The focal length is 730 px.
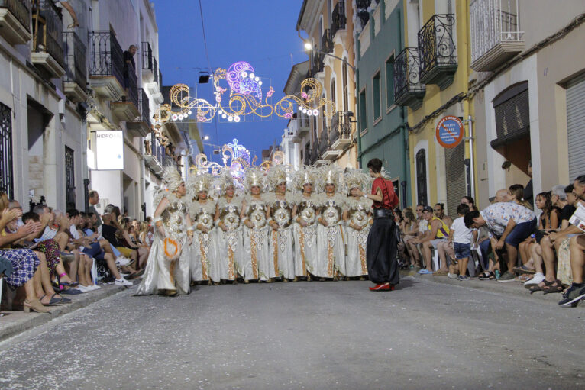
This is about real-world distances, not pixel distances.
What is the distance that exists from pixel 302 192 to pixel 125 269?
5014 mm

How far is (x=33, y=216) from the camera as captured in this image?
10.0 metres

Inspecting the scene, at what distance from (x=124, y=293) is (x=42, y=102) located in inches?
226

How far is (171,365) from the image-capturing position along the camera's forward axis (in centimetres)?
537

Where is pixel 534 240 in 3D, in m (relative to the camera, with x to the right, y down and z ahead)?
(3.88, 0.74, 11.73)

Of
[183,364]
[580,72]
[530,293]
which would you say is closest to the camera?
[183,364]

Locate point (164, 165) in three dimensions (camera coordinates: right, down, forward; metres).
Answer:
(-7.85, -1.83, 44.81)

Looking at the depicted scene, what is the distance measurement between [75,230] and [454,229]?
720 centimetres

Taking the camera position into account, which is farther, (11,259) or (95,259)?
(95,259)

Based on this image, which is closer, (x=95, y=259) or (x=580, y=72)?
(x=580, y=72)

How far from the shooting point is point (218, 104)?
28672 millimetres

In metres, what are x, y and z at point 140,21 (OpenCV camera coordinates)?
(-7.58, -8.67, 36.53)

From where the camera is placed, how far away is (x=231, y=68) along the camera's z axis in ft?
89.1

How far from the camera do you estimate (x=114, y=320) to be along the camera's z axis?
8.52 meters

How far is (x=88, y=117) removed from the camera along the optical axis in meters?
22.7

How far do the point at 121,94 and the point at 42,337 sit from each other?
1760 centimetres

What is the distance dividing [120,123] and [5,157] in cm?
1331

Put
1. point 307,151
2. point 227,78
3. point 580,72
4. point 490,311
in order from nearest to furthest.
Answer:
point 490,311, point 580,72, point 227,78, point 307,151

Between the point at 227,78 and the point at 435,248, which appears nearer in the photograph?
the point at 435,248

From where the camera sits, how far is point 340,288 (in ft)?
40.1

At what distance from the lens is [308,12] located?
142 ft

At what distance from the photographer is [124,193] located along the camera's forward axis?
3058 cm

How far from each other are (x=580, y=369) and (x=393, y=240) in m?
6.19
